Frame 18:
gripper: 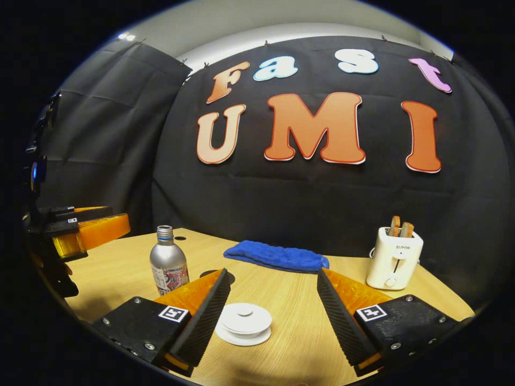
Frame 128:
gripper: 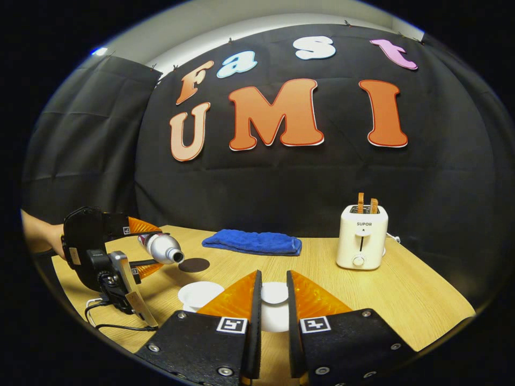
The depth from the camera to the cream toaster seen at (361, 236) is 32.6 cm.
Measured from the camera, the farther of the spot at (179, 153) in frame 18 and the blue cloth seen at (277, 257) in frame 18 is the spot at (179, 153) in frame 18.
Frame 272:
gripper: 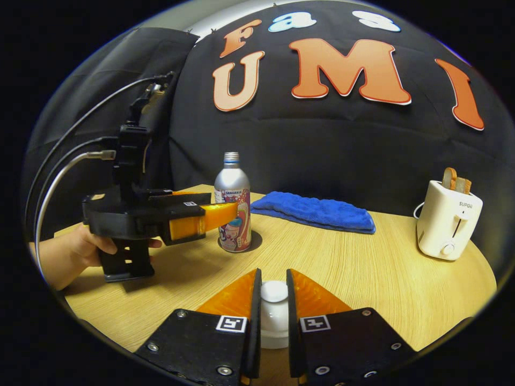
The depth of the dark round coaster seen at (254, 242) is 34.3 cm.
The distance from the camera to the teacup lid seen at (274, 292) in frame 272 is 10.8 cm.
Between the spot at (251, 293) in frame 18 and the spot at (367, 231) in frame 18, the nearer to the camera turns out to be the spot at (251, 293) in frame 18.
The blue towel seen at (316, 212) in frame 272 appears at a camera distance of 44.3 cm.
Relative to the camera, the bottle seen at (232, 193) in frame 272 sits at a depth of 26.5 cm.
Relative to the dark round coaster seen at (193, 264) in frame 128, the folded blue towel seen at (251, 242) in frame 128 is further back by 12.9 cm.
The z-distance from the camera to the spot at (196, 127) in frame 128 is 80.1 cm.
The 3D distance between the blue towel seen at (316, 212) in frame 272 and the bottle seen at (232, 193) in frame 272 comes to 27.3 cm.
